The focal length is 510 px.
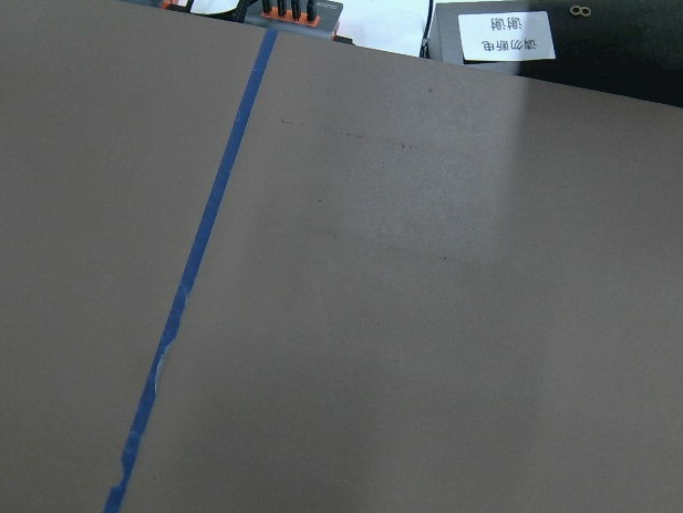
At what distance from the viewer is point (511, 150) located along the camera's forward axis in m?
0.39

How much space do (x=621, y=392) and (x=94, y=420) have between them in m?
0.35

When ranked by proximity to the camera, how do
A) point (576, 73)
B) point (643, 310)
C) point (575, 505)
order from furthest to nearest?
point (576, 73) → point (643, 310) → point (575, 505)

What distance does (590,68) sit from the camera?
0.44 meters

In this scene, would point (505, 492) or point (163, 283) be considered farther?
point (163, 283)

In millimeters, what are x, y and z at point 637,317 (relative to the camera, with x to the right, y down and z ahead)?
(205, 42, 355)

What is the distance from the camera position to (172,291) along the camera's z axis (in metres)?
0.36

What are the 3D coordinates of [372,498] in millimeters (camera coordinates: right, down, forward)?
(20, 154, 327)

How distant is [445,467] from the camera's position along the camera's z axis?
1.086 feet

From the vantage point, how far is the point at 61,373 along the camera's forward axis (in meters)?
0.35

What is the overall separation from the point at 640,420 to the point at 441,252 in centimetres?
17.1

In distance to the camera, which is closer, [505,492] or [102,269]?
[505,492]

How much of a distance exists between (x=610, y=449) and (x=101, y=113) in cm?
44.0

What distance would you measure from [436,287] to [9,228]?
31.6cm

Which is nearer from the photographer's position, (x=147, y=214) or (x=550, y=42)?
(x=147, y=214)

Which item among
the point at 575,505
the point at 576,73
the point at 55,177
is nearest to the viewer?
the point at 575,505

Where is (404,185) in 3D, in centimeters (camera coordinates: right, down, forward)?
(4.7, -5.3, 38.3)

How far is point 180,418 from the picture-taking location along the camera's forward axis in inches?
13.42

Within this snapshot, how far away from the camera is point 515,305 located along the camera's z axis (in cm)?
35.9

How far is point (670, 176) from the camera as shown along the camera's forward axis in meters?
0.38

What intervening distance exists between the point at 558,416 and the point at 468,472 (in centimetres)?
7.1

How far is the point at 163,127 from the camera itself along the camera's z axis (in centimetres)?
39.7

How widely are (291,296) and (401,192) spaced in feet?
0.37
